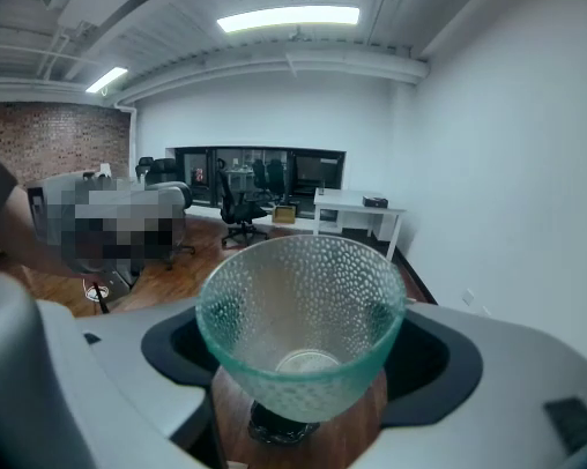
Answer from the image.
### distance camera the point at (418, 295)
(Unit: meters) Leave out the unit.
1.32

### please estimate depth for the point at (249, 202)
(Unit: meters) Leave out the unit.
1.94

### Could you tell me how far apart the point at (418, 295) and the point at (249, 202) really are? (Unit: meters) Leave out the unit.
1.95

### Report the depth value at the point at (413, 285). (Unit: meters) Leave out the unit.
1.43

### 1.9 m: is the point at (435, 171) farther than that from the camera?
No.

